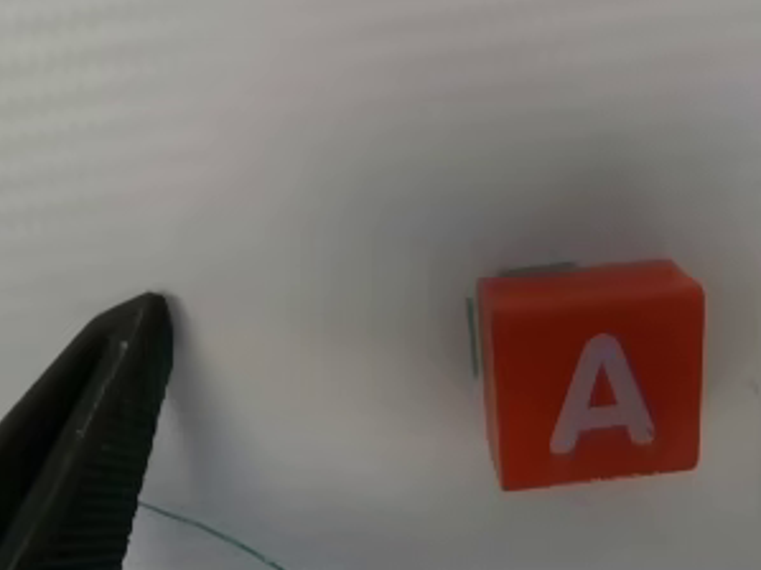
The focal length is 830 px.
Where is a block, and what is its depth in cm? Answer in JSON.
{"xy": [594, 329], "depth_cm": 11.2}
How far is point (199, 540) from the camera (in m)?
0.14
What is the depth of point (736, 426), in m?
0.14
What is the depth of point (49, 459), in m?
0.09
